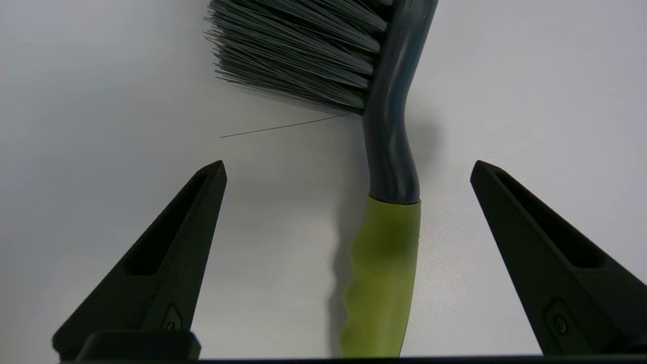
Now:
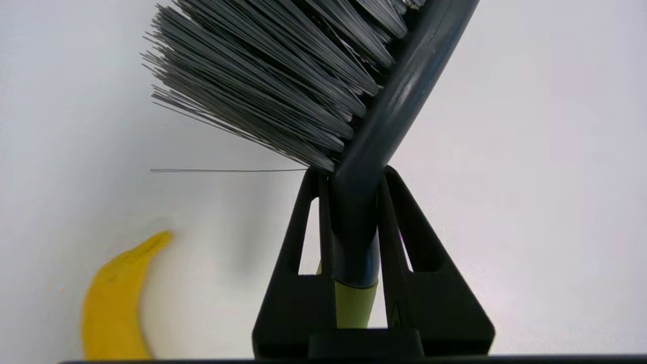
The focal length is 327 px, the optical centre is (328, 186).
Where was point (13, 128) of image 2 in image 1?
out of view
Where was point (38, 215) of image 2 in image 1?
out of view
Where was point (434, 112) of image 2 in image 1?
hidden
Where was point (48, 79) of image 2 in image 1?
out of view
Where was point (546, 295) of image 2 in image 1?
out of view
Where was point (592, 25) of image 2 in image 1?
out of view
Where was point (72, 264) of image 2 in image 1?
out of view
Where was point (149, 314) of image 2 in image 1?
out of view
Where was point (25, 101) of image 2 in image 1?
out of view
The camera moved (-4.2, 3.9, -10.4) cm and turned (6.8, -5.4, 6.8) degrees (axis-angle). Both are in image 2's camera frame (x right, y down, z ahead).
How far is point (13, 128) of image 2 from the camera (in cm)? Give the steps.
Match in image 1: out of view, so can't triangulate
Depth by eye ≈ 28.2 cm
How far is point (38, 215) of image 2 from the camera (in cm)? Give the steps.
Match in image 1: out of view, so can't triangulate
Depth by eye ≈ 28.2 cm
